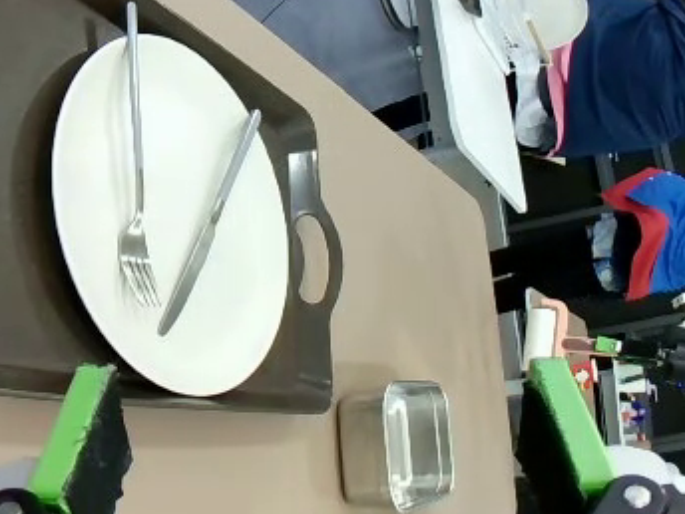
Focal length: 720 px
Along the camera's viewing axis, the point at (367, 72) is 316.6 cm out.
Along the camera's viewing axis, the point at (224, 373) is 50.6 cm out.
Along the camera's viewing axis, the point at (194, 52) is 54.1 cm out.
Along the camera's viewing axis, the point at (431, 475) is 79.6 cm out.
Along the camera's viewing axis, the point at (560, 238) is 324.0 cm out.
